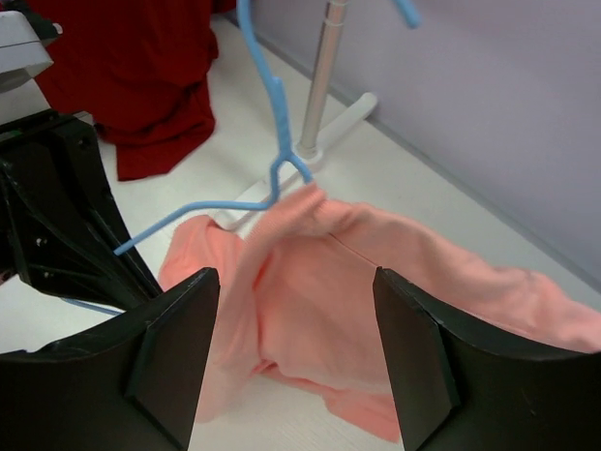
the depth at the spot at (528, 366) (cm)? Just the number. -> 5.1
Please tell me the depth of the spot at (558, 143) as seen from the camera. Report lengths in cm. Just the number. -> 53.5
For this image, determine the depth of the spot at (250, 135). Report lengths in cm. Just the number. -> 64.2
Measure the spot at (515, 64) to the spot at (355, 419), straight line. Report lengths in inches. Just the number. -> 19.9
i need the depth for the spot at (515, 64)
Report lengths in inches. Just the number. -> 19.8
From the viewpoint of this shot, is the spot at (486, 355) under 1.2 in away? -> no
